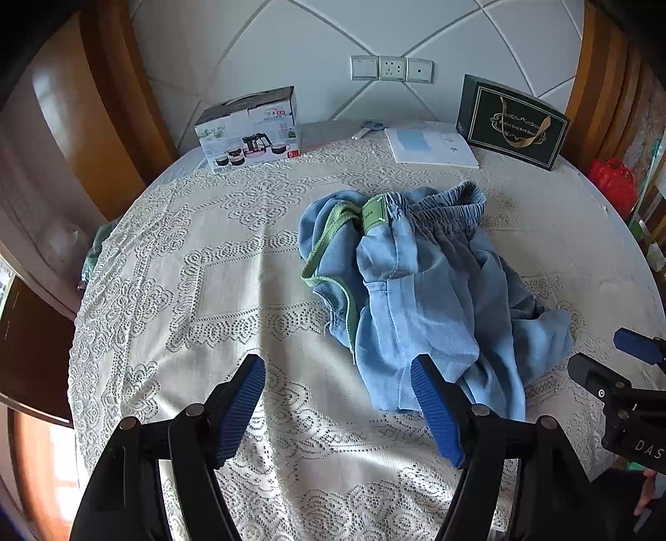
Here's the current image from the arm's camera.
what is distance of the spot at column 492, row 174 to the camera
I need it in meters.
Around 0.45 m

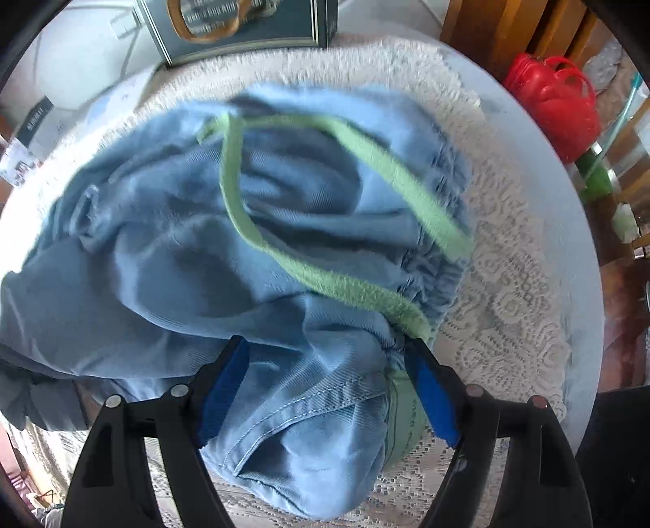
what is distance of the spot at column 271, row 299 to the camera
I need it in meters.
Around 0.13 m

